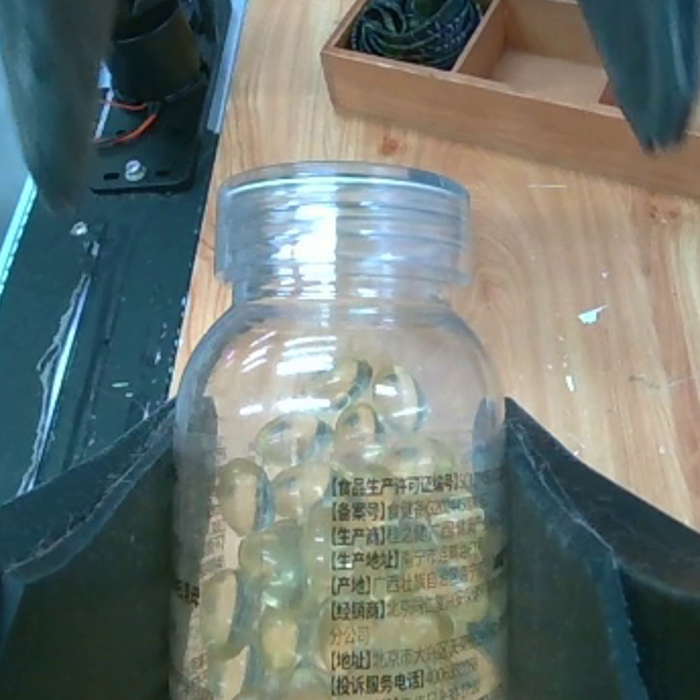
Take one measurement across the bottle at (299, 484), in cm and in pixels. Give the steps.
True span ~ 4.4 cm
Edge pixels: (178, 484), (501, 484)
Span in the image = 501 - 178 = 323 px
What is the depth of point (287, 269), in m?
0.104
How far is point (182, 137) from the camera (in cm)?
52.4
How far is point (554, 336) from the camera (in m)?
0.414
